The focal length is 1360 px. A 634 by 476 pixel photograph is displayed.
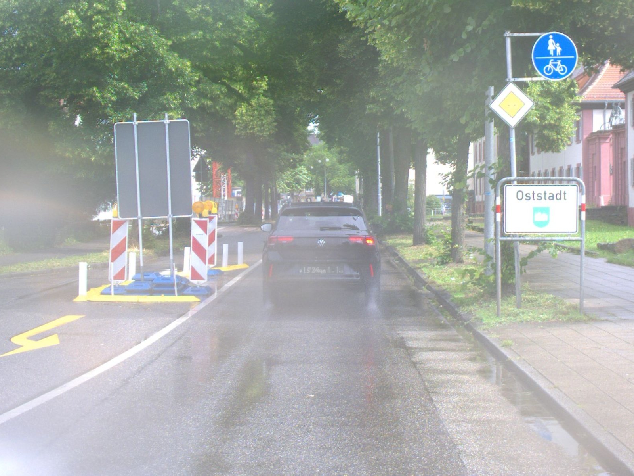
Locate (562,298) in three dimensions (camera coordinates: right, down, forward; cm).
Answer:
(338, 83, 1865)

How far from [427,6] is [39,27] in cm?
2173

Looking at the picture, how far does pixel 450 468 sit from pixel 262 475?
1.12m

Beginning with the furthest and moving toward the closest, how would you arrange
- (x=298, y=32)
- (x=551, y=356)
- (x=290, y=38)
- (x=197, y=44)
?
(x=290, y=38), (x=298, y=32), (x=197, y=44), (x=551, y=356)

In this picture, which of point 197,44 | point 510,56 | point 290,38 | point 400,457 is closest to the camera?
point 400,457

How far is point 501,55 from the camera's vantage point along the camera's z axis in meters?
17.7

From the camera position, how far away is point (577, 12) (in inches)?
676

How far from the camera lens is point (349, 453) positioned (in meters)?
8.44

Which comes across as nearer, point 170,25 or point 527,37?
point 527,37

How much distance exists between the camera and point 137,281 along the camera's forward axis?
24.8 meters

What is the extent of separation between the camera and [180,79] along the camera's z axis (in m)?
39.6

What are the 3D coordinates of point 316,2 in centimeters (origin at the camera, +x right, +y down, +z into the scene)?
(-3, -870, 5042)

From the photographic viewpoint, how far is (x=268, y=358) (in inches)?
900

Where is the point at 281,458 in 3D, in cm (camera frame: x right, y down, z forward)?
(-22, 134, 832)

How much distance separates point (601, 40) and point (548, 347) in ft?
18.3

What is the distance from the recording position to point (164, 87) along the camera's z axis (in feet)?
130

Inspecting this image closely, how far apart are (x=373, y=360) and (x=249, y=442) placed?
10396mm

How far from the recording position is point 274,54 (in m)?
57.0

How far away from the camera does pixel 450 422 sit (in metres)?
9.61

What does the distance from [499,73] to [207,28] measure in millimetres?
23039

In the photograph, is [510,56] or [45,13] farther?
[45,13]

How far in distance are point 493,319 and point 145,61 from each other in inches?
980

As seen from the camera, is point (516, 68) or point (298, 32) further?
point (298, 32)
